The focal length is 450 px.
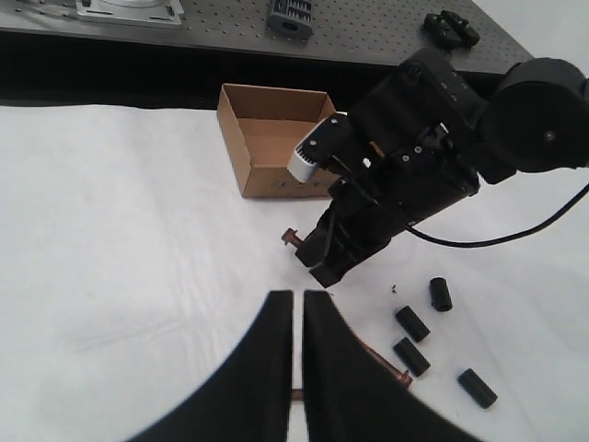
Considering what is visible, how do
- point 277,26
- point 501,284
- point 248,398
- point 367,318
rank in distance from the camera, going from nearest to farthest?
point 248,398
point 367,318
point 501,284
point 277,26

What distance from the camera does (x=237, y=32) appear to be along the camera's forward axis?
64.9cm

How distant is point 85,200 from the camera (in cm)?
45.0

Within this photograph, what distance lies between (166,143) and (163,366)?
264mm

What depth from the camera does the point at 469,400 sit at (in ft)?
1.405

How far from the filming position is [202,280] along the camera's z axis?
42.9 centimetres

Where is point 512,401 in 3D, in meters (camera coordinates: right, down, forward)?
(0.208, 0.192, 0.440)

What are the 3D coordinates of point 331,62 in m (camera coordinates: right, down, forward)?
(0.055, -0.209, 0.683)

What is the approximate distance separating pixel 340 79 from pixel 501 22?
20.58 inches

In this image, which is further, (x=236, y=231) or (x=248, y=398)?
(x=236, y=231)

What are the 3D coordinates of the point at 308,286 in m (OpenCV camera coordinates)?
(0.014, 0.086, 0.458)

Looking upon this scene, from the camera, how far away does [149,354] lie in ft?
1.214

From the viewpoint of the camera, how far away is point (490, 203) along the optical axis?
2.105 ft

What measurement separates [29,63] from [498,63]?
2.557ft

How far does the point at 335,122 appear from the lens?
1.123 ft

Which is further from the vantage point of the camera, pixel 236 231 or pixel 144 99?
pixel 144 99

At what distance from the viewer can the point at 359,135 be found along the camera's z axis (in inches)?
13.29

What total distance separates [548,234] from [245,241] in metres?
0.432

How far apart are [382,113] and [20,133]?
38.4 cm

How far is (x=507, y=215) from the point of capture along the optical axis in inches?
25.02

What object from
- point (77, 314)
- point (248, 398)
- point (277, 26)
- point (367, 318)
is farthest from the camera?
point (277, 26)

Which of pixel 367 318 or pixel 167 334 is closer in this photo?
pixel 167 334

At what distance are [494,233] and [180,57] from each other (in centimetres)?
47.0
